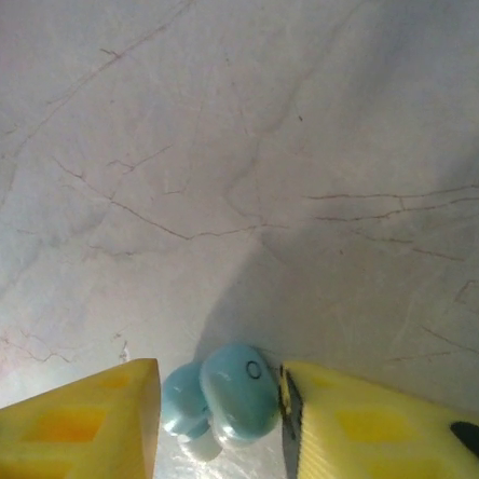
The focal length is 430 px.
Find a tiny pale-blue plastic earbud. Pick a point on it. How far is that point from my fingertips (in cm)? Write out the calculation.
Where the fingertips would meet: at (219, 381), depth ≈ 9.3 cm
Tiny pale-blue plastic earbud: at (237, 384), depth ≈ 9.3 cm
Ahead = object depth - fingertip depth = 9.3 - 9.3 = 0.0 cm
Right of the fingertips ≈ 0.4 cm
Down from the fingertips ≈ 0.1 cm
Straight-line distance = sqrt(ahead^2 + right^2 + down^2) = sqrt(0.0^2 + 0.4^2 + 0.1^2) = 0.4 cm
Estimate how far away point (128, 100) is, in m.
0.11
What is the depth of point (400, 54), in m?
0.07
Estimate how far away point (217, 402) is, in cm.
9.4
